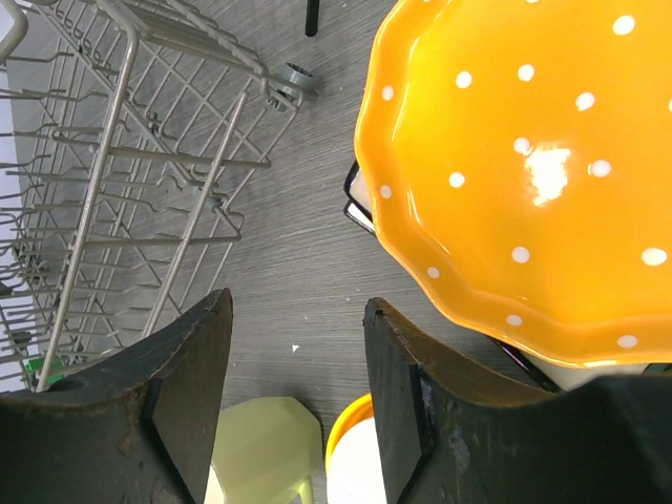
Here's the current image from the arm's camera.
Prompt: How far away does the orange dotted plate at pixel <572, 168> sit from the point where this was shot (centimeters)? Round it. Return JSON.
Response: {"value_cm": 20}

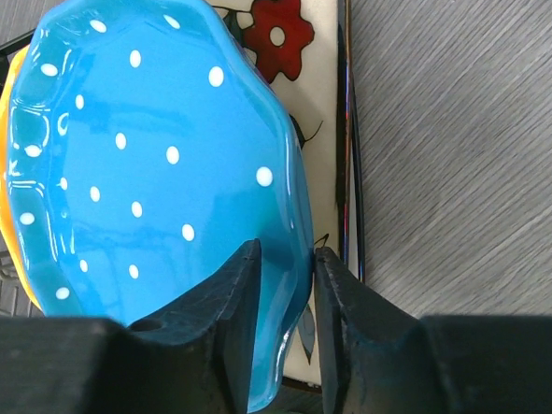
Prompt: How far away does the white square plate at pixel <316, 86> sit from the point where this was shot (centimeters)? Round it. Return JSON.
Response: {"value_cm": 18}

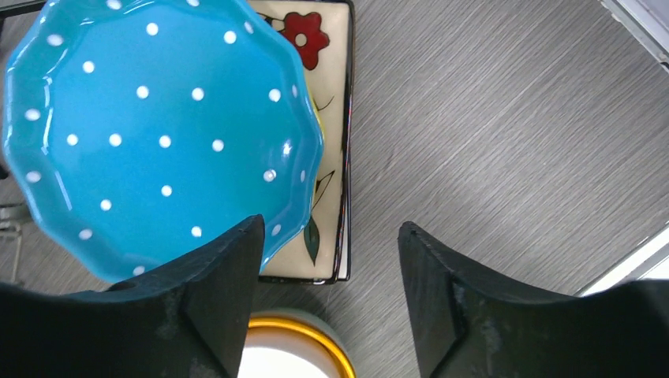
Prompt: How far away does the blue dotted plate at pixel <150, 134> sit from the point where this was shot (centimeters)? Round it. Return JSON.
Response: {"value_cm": 22}

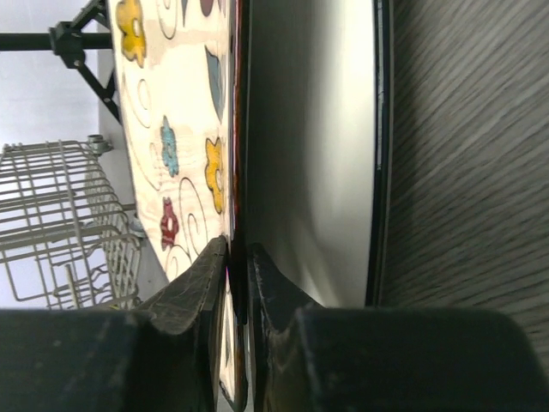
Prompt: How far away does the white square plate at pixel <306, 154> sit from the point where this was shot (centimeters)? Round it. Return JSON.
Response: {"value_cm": 15}

